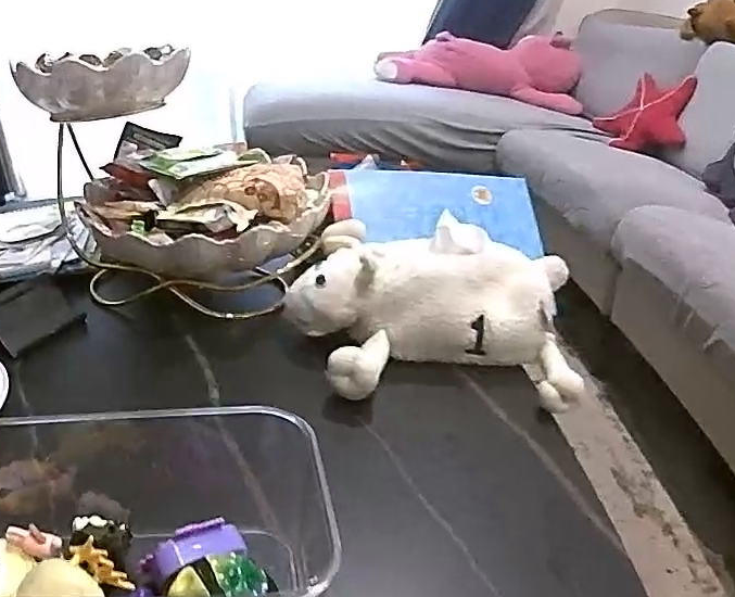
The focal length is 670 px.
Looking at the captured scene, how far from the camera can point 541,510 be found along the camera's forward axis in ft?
1.549

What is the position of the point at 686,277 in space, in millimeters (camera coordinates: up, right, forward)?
(68, 567, 1088)

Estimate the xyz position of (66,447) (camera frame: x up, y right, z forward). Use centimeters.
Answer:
(-8.7, -18.1, 36.7)

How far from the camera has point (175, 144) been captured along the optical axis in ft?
2.727

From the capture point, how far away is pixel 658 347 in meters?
1.226

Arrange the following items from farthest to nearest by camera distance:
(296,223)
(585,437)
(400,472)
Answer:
(585,437)
(296,223)
(400,472)

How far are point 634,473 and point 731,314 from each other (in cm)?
38.4

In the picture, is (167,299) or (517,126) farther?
(517,126)

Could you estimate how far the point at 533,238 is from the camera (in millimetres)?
812

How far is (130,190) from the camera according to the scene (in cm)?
72.2

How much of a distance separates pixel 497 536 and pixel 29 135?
269.0 cm

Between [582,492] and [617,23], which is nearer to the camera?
[582,492]

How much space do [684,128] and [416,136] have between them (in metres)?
0.848

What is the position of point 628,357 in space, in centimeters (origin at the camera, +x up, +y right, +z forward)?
(-10.5, 62.0, 149.5)

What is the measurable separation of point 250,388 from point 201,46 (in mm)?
2386

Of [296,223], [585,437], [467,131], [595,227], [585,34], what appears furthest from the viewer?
[585,34]

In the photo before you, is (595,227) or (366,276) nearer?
(366,276)

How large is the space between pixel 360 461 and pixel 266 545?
0.380ft

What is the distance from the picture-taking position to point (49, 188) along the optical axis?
262.1cm

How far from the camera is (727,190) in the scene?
149.8 cm

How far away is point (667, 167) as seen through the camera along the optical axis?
177.5cm

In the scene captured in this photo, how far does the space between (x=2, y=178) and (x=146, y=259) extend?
2.280 meters

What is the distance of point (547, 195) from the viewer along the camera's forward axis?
1656 mm
